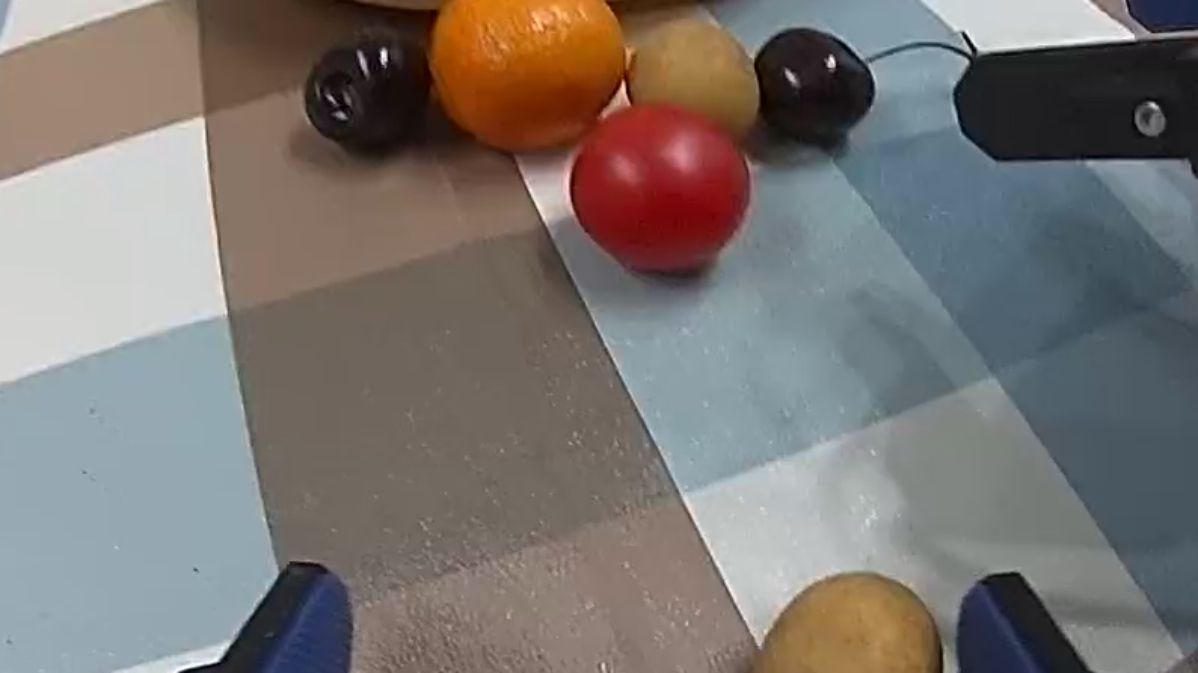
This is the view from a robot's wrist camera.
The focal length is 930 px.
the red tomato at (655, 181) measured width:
3 cm.
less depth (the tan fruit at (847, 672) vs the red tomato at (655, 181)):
The tan fruit.
